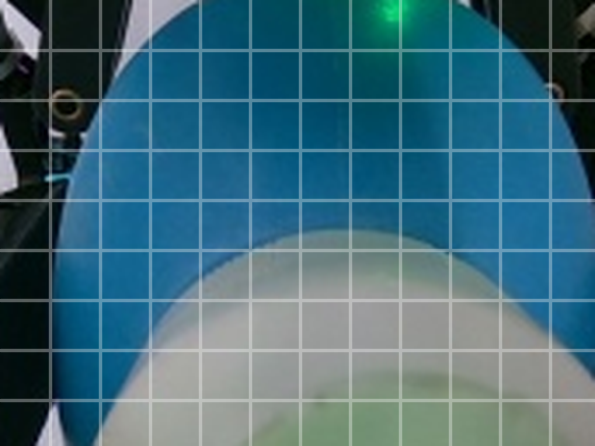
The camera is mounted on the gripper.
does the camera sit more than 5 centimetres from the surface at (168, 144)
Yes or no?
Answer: Yes.
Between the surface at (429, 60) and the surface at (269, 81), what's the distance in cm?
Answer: Best guess: 1.6 centimetres.
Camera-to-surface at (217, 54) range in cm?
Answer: 7.7 centimetres.
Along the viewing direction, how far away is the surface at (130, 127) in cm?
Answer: The camera is 7.7 centimetres from the surface at (130, 127).
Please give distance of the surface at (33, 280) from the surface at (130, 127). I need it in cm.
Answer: Around 2.6 centimetres, point to point.
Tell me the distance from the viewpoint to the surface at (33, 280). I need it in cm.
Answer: Around 9.0 centimetres.
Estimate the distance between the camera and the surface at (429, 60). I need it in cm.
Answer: Maybe 7.7 centimetres.
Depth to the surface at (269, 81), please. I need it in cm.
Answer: Estimated at 7.5 centimetres.
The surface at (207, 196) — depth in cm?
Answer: Depth: 7.3 centimetres.
